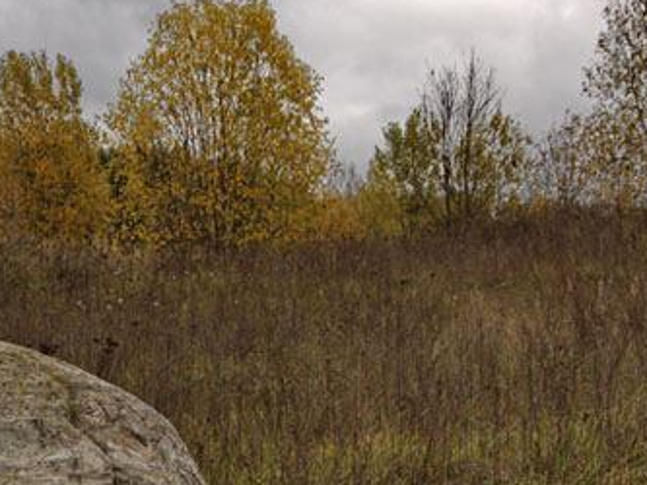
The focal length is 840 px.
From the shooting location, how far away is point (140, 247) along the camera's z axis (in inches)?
522

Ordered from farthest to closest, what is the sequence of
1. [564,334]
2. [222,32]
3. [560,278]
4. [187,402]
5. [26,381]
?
[222,32] → [560,278] → [564,334] → [187,402] → [26,381]

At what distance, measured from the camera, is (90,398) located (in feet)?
12.1

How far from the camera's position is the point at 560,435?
4.93 metres

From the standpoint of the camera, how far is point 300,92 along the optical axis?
13.8 metres

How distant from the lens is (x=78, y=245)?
35.5 feet

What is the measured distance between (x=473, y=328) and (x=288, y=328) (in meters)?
1.53

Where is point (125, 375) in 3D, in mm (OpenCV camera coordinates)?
(-1372, 922, 5675)

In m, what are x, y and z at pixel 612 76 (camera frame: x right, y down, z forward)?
(4.76, -2.74, 15.61)

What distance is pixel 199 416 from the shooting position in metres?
4.95

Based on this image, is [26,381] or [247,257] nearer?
[26,381]

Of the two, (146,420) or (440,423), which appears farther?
(440,423)

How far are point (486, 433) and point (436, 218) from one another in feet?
50.0

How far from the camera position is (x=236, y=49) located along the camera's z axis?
13.5 m

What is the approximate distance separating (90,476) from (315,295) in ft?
19.6

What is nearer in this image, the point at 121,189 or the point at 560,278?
the point at 560,278

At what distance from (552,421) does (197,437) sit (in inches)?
82.4

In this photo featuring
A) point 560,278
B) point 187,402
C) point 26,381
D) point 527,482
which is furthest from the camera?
point 560,278

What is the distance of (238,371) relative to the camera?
232 inches

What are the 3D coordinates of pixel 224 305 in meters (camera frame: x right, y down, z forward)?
(-0.99, 0.63, 8.33)

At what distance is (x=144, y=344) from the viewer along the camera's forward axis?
6284 mm

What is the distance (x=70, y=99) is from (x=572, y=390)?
523 inches

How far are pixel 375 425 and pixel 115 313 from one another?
3.26 meters
